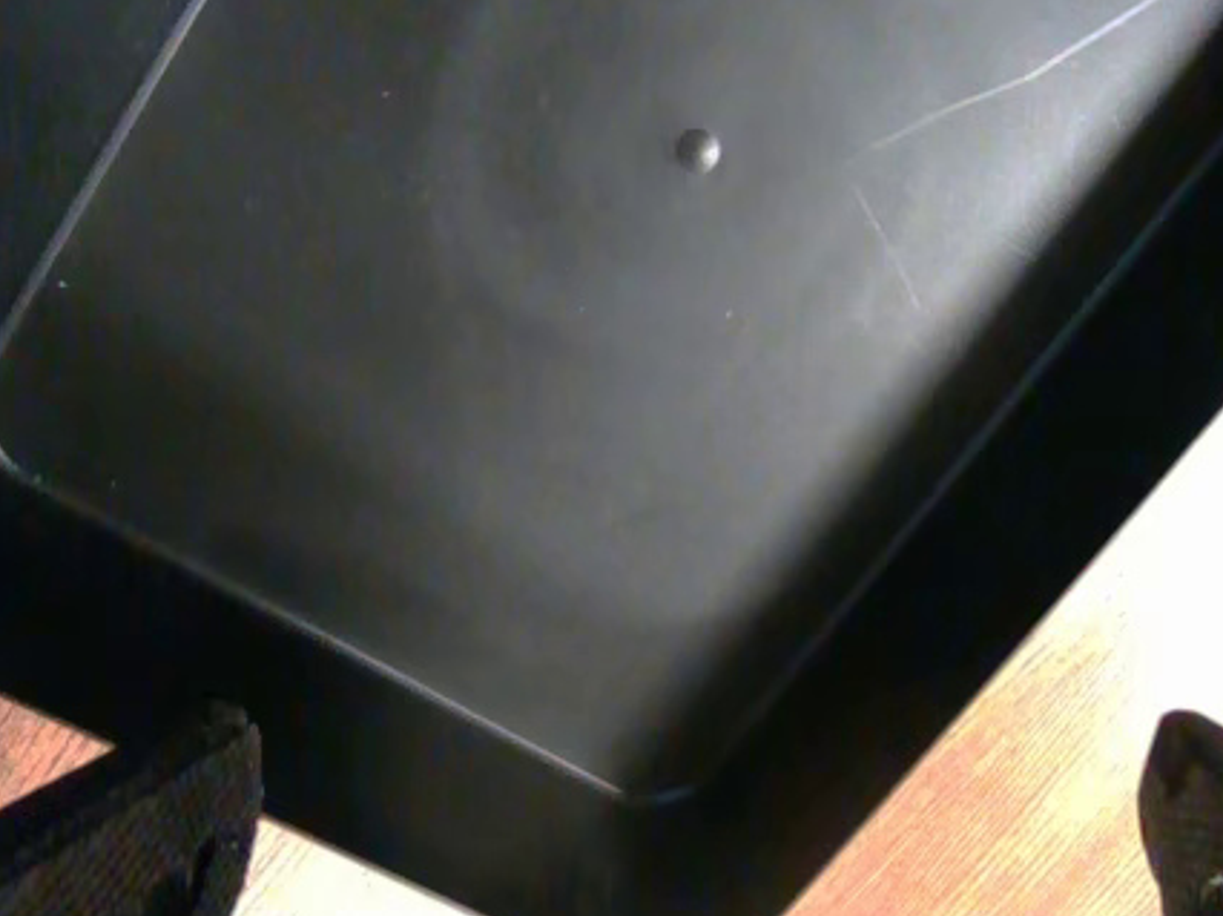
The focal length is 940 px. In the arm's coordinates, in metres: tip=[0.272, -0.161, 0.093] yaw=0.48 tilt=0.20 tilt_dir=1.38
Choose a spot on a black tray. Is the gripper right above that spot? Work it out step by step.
Black tray: pixel (526, 320)
Where the gripper would land: (635, 454)
Gap right in the image ≈ -0.020 m
Gap up in the image ≈ 0.029 m
Image right, in the arm's axes = (cos(yaw), sin(yaw)) = (cos(0.48), sin(0.48)) = (0.887, 0.462)
Image up, in the arm's axes = (-sin(yaw), cos(yaw)) = (-0.462, 0.887)
Move = gap right × image right + gap up × image up = -0.020 × (0.887, 0.462) + 0.029 × (-0.462, 0.887) = (-0.031, 0.016) m
Target = tip + move = (0.272, -0.161) + (-0.031, 0.016) = (0.241, -0.145) m
Distance to move = √((-0.031)² + 0.016²) = 0.035 m
Lined up (within 0.02 m)? 0.035 ≥ 0.02, so no
